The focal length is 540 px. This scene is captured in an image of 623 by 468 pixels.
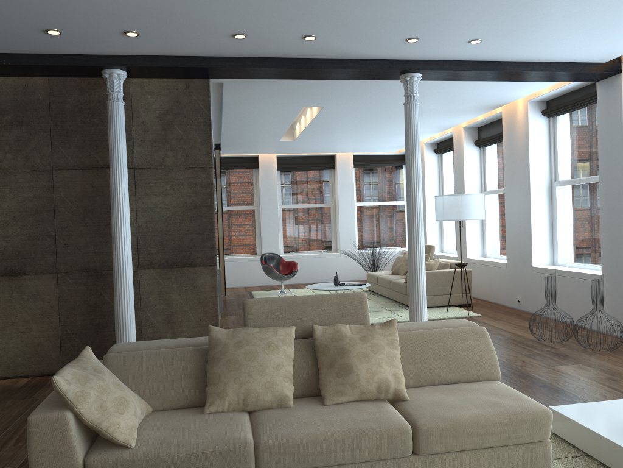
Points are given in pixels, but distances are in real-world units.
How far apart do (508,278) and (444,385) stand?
5.49 metres

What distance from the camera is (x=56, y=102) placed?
5.25 meters

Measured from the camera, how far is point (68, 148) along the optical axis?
17.3 ft

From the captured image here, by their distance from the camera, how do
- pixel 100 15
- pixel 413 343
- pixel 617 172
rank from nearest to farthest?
pixel 413 343, pixel 100 15, pixel 617 172

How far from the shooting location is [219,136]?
9.97 meters

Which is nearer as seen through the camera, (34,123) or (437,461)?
(437,461)

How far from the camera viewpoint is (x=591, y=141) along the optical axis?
688 centimetres

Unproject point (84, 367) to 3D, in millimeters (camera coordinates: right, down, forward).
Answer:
(-1145, 671, 2725)

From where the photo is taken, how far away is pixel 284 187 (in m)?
12.8

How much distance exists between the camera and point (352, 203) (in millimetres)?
12740

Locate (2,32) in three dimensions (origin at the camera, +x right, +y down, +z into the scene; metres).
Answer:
(-2.45, -1.60, 4.29)

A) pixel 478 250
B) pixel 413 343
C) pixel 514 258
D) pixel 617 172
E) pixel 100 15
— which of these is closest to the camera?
pixel 413 343

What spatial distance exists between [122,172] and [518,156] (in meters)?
5.57

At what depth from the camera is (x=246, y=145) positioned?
10827mm

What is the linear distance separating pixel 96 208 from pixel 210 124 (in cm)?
140

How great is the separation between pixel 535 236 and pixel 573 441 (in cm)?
489

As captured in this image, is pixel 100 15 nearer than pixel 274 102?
Yes

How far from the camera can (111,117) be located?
16.6 feet

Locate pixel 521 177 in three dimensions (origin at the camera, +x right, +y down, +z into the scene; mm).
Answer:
(3040, -823, 7802)

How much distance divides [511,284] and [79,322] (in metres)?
6.05

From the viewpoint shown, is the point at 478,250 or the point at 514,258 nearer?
the point at 514,258

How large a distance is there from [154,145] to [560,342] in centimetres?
476

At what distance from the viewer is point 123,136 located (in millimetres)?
5114
